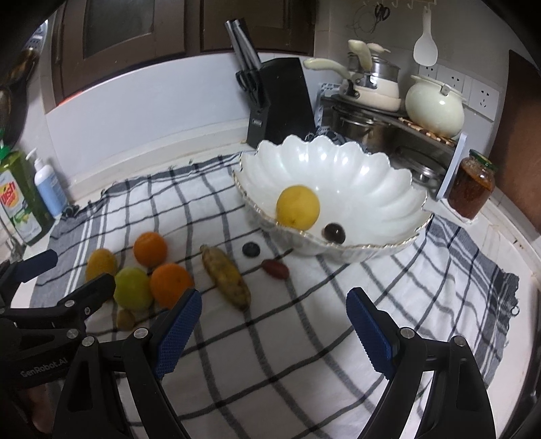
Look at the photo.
Input: Please compare the possibly dark-purple berry at column 251, row 250 and the white bowl at column 372, row 189 and say which is nearer to the camera. Tell me briefly.
Output: The possibly dark-purple berry, I think.
Input: Pick the nearer of the point at column 375, row 361 and the point at column 310, row 212. Tell me briefly.
Output: Looks like the point at column 375, row 361.
Input: The lemon at column 298, row 207: less than 40 centimeters from camera? Answer yes or no.
Output: yes
Input: When you look at this photo, can you tell me which of the two, the point at column 251, row 99 or the point at column 377, row 337, is positioned farther away from the camera that took it? Answer in a sentence.
Output: The point at column 251, row 99 is further.
Input: What's the distance to the point at column 368, row 290 from the camera position? Tell me briefly.
Output: About 21.6 centimeters.
Input: What's the distance to the point at column 360, row 283 from the camera position? Tell me briefly.
Output: Roughly 22.3 centimeters.
